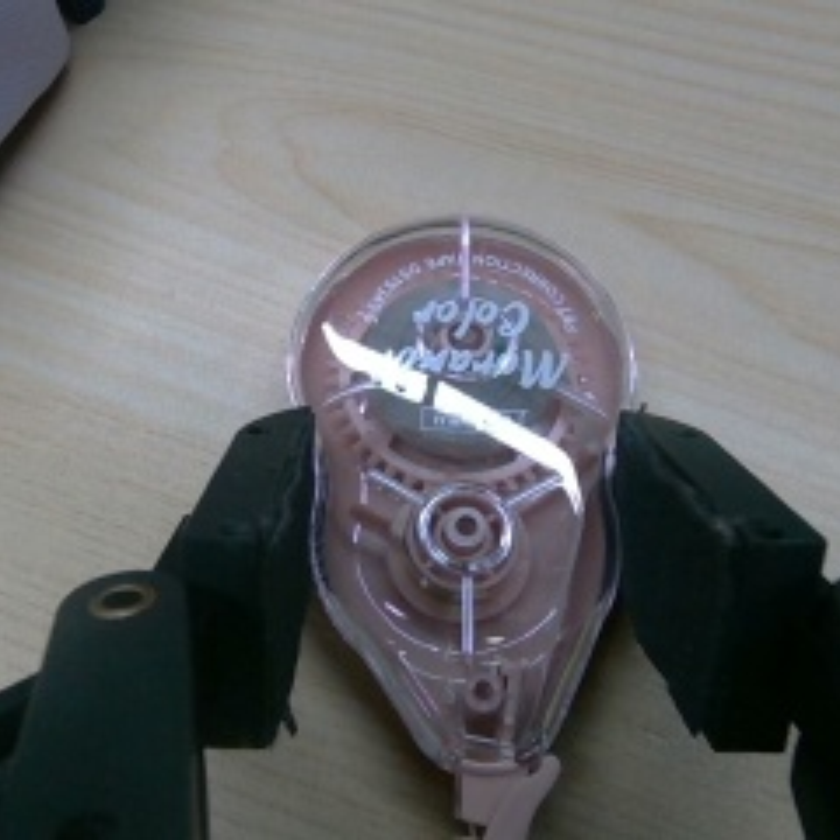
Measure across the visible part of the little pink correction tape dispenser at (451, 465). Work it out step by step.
Real size: about 6.7 cm
Edges: (427, 755), (473, 222)
Size in pixels = sqrt((473 - 427)^2 + (755 - 222)^2) = 535 px
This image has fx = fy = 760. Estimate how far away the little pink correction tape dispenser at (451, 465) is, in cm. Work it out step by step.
Depth = focal length * real size / size in pixels = 760 * 6.7 / 535 = 9.5 cm
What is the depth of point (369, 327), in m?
0.098
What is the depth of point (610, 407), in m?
0.094
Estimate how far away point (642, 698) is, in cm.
10.2
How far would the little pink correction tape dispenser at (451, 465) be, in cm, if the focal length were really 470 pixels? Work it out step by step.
Depth = focal length * real size / size in pixels = 470 * 6.7 / 535 = 5.9 cm
